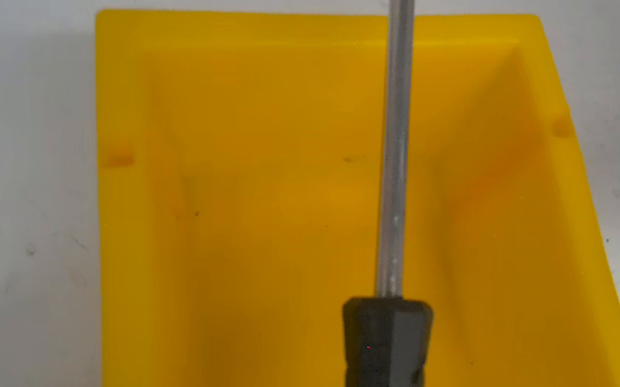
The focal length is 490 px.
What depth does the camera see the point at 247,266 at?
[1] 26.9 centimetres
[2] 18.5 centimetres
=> [2] 18.5 centimetres
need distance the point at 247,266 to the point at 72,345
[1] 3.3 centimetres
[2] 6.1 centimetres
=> [2] 6.1 centimetres
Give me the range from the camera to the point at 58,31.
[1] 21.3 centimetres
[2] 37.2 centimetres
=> [1] 21.3 centimetres
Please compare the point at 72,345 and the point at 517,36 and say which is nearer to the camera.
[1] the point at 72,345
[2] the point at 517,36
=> [2] the point at 517,36
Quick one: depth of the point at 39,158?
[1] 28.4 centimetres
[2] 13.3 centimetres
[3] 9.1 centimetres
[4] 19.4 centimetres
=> [4] 19.4 centimetres
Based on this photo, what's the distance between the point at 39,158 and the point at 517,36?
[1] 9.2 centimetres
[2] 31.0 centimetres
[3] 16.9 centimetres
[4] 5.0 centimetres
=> [3] 16.9 centimetres
